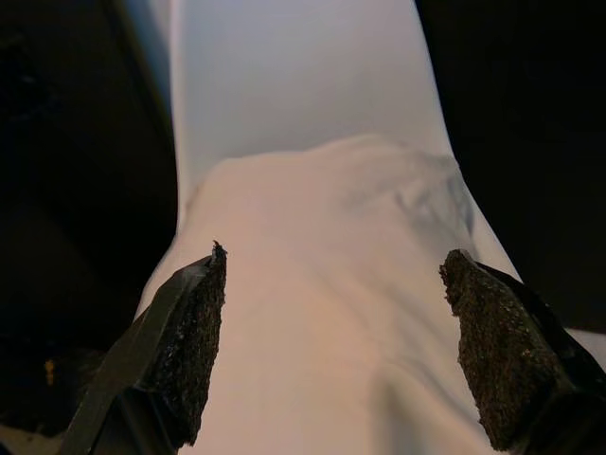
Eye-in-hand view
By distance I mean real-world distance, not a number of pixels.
The spot at (404,373) from the spot at (385,148), distance? -> 28 cm
Now find how far the spot at (347,390) is from the spot at (136,355). -> 18 cm
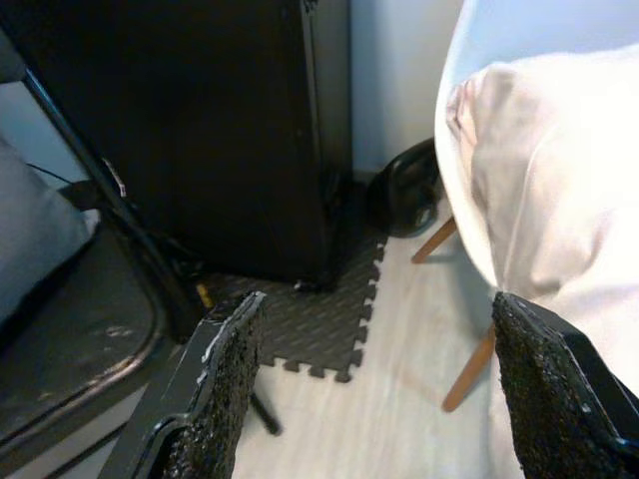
The spot at (44,253) from the spot at (563,155), distance? -> 58 cm
Now find how far the spot at (87,153) is from the spot at (347,406). -> 63 cm
